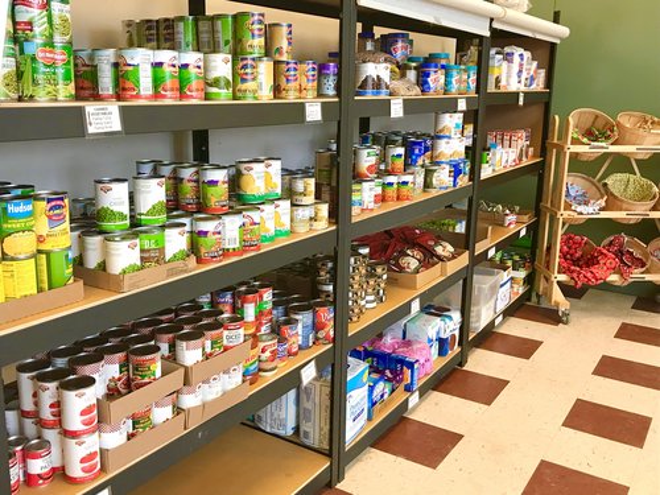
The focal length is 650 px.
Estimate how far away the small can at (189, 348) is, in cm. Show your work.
Edges: (189, 330), (189, 366)
Real span ≈ 9.4 cm
Span in the image = 366 − 330 = 36 px
Distance = focal length × real span ÷ span in the image = 650 × 9.4 ÷ 36 = 169.7 cm
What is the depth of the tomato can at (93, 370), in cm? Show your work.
Edges: (72, 357), (105, 393)
Real span ≈ 11.4 cm
Span in the image = √((105 − 72)² + (393 − 357)²) = 49 px
Distance = focal length × real span ÷ span in the image = 650 × 11.4 ÷ 49 = 151.2 cm
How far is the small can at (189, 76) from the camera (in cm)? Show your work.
Edges: (191, 51), (192, 100)
Real span ≈ 11.6 cm
Span in the image = √((192 − 191)² + (100 − 51)²) = 49 px
Distance = focal length × real span ÷ span in the image = 650 × 11.6 ÷ 49 = 153.9 cm
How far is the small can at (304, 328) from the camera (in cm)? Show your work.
Edges: (296, 303), (309, 347)
Real span ≈ 15.8 cm
Span in the image = √((309 − 296)² + (347 − 303)²) = 46 px
Distance = focal length × real span ÷ span in the image = 650 × 15.8 ÷ 46 = 223.3 cm
